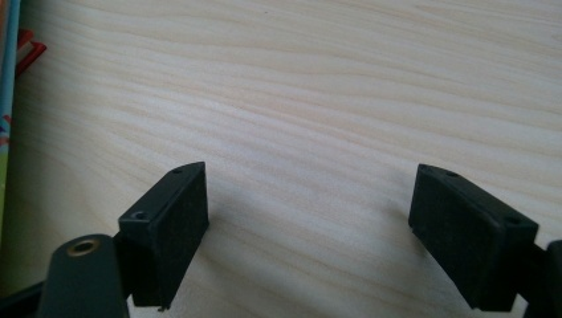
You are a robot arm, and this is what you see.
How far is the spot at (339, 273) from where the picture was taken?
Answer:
3.7 in.
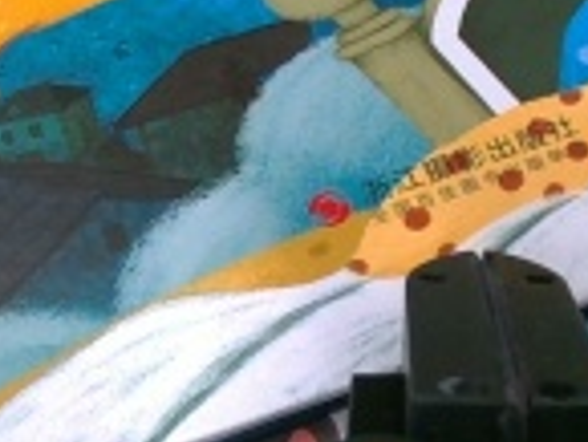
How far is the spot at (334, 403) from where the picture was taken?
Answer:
3.6 in.
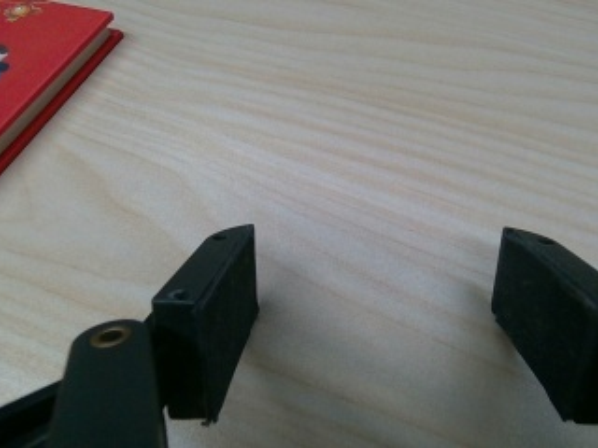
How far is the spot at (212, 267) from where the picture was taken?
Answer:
2.6 in.
